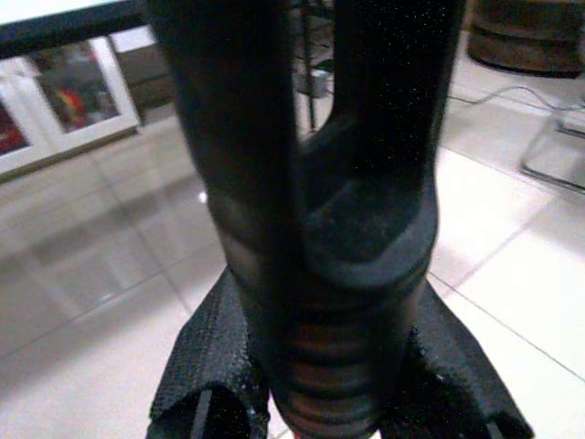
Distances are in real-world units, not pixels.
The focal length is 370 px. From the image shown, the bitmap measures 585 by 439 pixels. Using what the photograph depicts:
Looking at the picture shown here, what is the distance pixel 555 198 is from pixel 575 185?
0.09 metres

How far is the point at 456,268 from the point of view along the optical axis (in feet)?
3.06

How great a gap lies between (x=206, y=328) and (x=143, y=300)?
960mm

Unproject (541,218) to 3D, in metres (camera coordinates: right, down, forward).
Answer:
(0.701, 0.005, 1.029)

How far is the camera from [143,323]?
887 mm

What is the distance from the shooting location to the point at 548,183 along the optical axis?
112.5 centimetres

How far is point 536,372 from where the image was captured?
0.74 metres

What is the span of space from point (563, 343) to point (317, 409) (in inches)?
37.37

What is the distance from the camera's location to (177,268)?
3.264 ft

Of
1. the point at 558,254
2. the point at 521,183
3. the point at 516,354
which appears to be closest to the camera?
the point at 516,354

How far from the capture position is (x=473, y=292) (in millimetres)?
880

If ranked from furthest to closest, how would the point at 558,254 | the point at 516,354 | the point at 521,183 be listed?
the point at 521,183
the point at 558,254
the point at 516,354

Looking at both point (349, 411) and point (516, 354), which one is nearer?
point (349, 411)

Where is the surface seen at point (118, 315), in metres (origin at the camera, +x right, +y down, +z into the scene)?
(-0.429, 0.244, 0.907)

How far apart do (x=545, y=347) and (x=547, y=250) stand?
28.5cm

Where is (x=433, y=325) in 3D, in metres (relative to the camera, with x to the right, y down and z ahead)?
(0.025, 0.019, 0.064)

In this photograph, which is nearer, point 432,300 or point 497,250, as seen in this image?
point 432,300

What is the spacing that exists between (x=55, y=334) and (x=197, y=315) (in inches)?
40.21

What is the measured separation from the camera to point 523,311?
2.747ft

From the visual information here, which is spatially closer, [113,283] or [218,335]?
[218,335]

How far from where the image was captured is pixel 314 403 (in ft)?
0.20

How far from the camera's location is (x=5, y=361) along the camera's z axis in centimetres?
84.7
